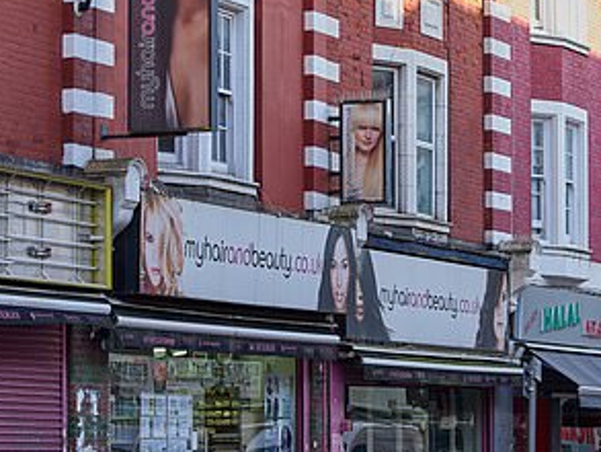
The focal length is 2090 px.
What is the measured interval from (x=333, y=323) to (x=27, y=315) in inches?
286

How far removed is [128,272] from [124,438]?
1992 mm

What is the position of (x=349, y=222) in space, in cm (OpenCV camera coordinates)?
(63, -4, 2693)

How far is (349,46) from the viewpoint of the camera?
28091 mm

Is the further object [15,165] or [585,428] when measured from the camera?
[585,428]

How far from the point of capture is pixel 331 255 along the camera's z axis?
86.8 ft

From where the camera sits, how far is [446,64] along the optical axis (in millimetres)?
30730

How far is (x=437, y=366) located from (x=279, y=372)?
3.49 m

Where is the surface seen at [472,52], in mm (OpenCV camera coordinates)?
(2618, -2633, 31758)

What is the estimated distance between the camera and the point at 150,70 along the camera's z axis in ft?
72.7

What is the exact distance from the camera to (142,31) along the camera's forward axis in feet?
72.7

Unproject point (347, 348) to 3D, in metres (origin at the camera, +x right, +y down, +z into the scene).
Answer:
(0.61, 1.57, 26.87)

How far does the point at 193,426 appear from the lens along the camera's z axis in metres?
24.4

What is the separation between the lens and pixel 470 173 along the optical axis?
31683 millimetres

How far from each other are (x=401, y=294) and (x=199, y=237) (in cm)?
574

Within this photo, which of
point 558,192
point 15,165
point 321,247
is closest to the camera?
point 15,165

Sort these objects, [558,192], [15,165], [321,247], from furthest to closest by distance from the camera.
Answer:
[558,192], [321,247], [15,165]

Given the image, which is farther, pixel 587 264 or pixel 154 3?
pixel 587 264

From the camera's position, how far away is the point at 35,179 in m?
20.9

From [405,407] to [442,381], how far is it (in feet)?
2.13

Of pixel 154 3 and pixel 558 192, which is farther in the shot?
pixel 558 192

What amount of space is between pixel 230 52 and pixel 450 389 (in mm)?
7582

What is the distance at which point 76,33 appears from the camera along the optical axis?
2226cm
